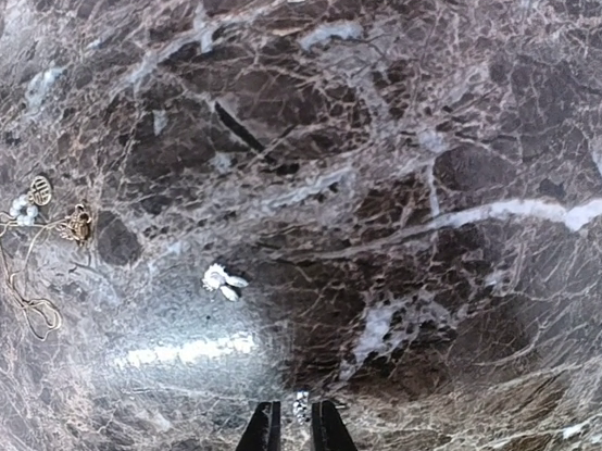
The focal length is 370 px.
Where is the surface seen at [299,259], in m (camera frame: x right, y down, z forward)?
(0.000, 0.008, 0.094)

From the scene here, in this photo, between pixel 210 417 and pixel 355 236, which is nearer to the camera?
pixel 355 236

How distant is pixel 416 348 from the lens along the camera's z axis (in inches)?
3.80

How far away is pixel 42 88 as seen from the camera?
0.090 meters

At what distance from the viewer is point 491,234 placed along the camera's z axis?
0.284ft

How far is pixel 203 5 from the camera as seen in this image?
0.265 feet

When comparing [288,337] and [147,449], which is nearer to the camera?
[288,337]

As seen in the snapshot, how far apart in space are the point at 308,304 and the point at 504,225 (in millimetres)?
56

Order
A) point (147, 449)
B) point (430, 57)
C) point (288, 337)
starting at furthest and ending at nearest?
point (147, 449), point (288, 337), point (430, 57)

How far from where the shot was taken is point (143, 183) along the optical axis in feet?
0.307

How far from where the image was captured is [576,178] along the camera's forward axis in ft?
0.263

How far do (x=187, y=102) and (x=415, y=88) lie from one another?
56 mm

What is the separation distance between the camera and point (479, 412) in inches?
3.93

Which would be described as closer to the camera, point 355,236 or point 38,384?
point 355,236

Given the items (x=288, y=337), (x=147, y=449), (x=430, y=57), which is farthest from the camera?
(x=147, y=449)

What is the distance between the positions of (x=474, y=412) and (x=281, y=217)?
0.283 feet

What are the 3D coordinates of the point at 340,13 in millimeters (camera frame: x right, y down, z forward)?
(10, -50, 78)

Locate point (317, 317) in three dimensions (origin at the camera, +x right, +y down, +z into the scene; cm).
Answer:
(0.5, 2.5, 9.7)

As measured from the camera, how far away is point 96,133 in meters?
0.092

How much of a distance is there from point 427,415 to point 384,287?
0.158 ft

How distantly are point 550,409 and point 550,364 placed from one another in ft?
0.069

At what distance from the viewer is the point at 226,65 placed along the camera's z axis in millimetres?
84

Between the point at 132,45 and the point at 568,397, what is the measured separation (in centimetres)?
17.4
